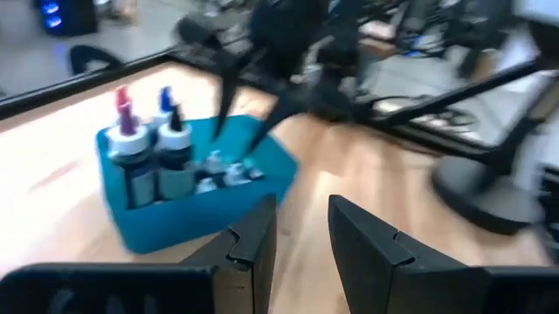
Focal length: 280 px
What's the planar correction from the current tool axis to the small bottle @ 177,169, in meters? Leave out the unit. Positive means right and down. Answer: [-0.107, 0.043]
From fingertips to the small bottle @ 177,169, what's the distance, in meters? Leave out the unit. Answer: 0.187
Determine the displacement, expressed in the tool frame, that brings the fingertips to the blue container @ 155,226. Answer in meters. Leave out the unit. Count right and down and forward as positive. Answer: [-0.115, 0.078, 0.105]
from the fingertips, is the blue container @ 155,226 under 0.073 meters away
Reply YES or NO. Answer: NO
